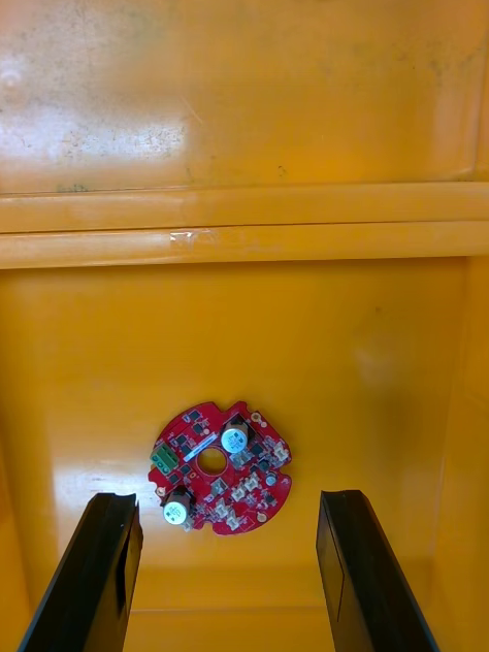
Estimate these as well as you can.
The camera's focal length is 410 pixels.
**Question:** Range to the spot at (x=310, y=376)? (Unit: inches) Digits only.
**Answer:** 10.1

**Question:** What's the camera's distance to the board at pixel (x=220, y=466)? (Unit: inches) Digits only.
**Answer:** 10.5

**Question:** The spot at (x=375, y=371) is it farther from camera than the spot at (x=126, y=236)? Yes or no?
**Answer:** yes

